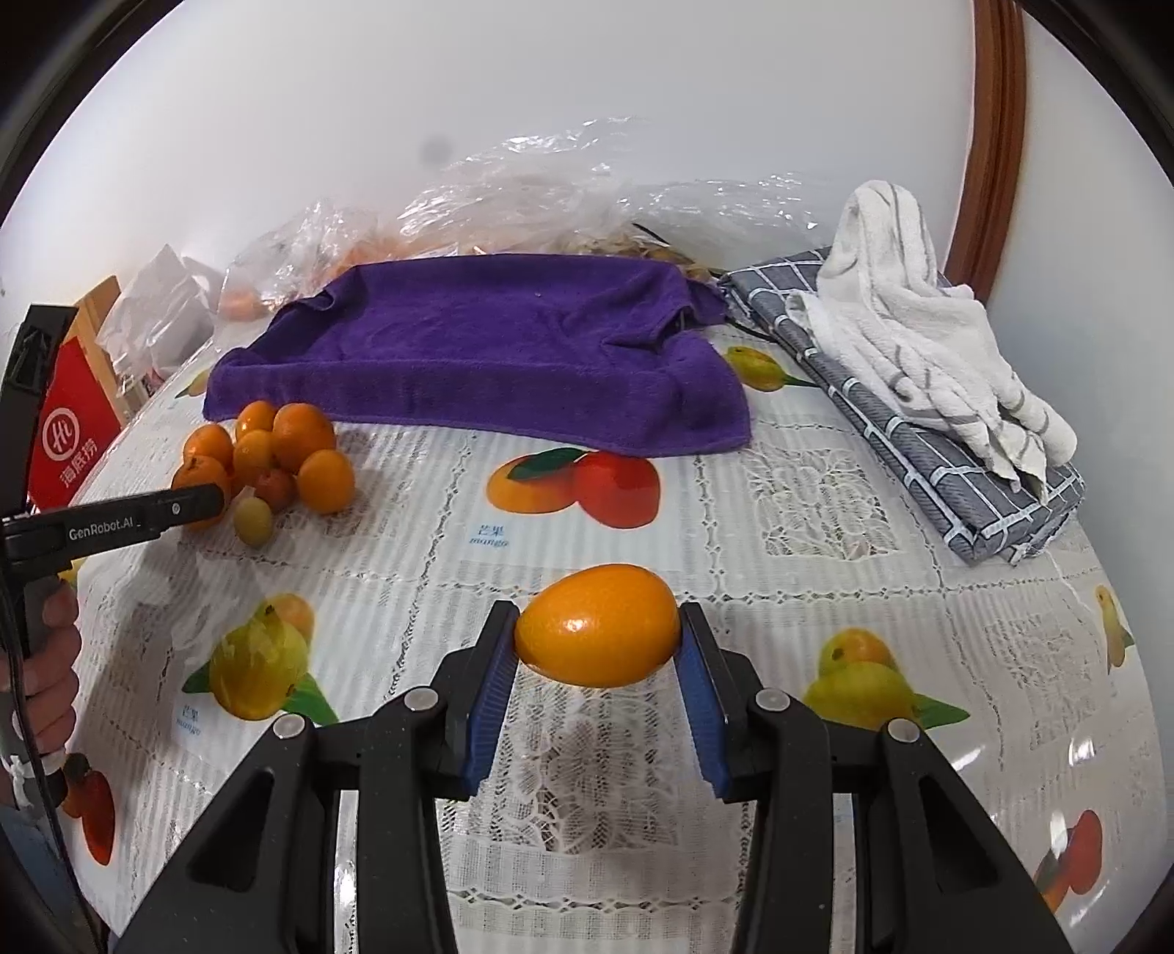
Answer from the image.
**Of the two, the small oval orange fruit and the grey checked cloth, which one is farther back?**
Of the small oval orange fruit and the grey checked cloth, the one sitting further away is the grey checked cloth.

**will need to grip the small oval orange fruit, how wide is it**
The estimated width of the small oval orange fruit is 4.0 cm.

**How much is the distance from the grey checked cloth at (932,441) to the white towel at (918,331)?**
The Euclidean distance from the grey checked cloth to the white towel measures 7.7 cm.

